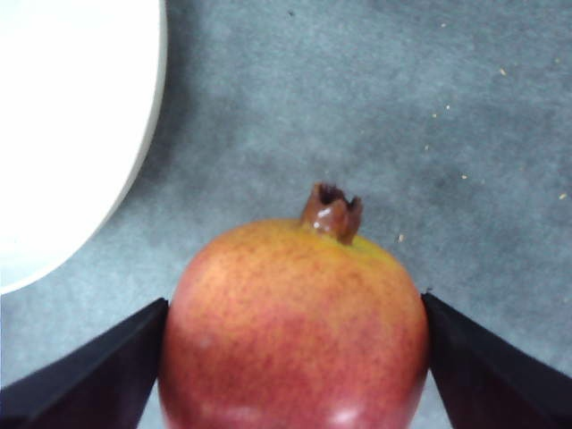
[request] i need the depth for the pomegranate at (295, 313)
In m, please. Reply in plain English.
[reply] About 0.088 m.
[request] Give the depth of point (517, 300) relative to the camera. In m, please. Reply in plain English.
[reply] It's 0.140 m away.
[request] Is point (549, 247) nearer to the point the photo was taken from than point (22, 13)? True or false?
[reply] True
